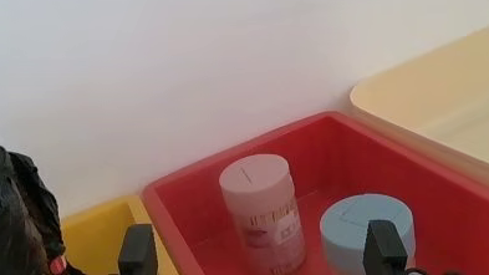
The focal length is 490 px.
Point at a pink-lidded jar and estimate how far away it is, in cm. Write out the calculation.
Location: (256, 186)
Opposite edges: (235, 224), (296, 207)
Size in the image = √((296 - 235)² + (224 - 207)²) = 63 px
Actual size ≈ 4.5 cm
Distance = focal length × actual size / size in the image = 490 × 4.5 / 63 = 35.0 cm
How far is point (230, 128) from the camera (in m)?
0.421
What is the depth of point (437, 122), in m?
0.524
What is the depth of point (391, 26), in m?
0.470
